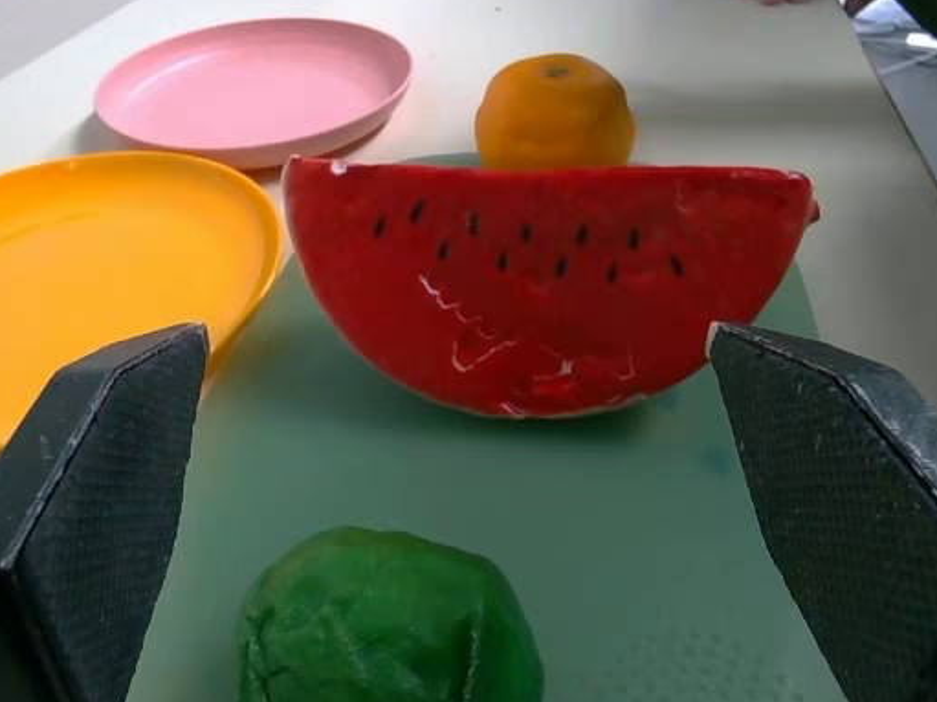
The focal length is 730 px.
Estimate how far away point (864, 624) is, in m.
0.07
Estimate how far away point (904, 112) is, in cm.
60.2
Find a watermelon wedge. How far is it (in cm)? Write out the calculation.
Pixel: (549, 285)
Edge pixels: (310, 285), (770, 295)
Apparent size = √((770 − 310)² + (295 − 285)²) = 460 px
True size ≈ 13.1 cm
Depth = focal length × true size / apparent size = 730 × 13.1 / 460 = 20.8 cm
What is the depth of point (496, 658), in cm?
13.6
